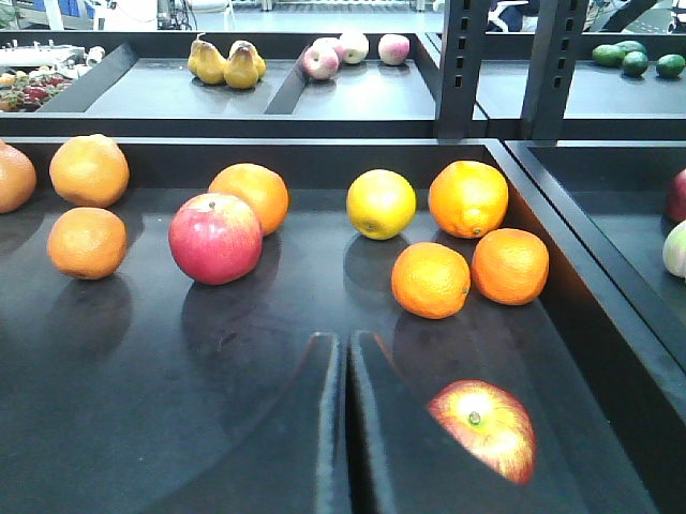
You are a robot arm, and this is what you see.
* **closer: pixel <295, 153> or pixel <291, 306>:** Pixel <291, 306>
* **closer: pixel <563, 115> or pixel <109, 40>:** Pixel <563, 115>
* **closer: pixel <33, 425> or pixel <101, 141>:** Pixel <33, 425>
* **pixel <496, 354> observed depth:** 489 millimeters
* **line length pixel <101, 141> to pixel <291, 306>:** 377 millimeters
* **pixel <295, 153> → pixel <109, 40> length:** 1010 millimeters
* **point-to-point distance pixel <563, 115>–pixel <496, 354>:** 462 millimeters
